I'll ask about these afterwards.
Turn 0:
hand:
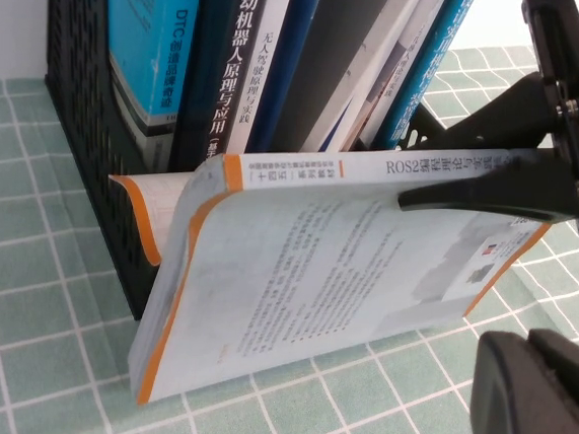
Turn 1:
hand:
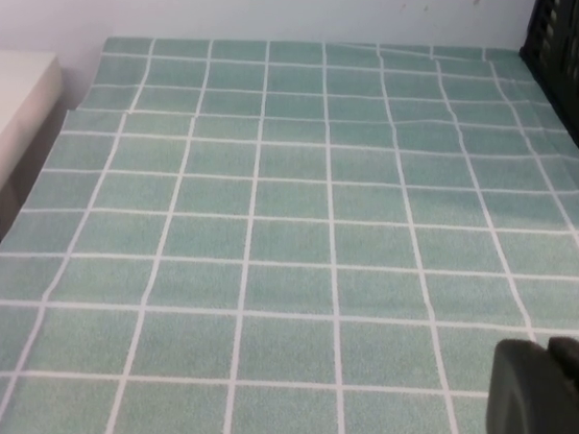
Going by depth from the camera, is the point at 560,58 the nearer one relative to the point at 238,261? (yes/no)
no

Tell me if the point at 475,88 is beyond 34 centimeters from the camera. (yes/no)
yes

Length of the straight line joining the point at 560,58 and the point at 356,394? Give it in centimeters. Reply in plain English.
The distance is about 35.9 centimeters.

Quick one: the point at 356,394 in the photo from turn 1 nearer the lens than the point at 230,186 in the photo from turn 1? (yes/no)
yes

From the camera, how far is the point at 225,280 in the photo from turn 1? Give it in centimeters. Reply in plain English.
Roughly 34.6 centimeters from the viewpoint.

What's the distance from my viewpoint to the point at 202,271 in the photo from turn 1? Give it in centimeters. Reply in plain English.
Depth: 35.2 centimeters.

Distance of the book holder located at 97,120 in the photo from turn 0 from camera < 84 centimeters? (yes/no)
yes

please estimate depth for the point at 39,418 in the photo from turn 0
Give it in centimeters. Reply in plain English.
About 36.8 centimeters from the camera.

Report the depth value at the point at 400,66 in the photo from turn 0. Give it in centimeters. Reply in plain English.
That's 41.9 centimeters.

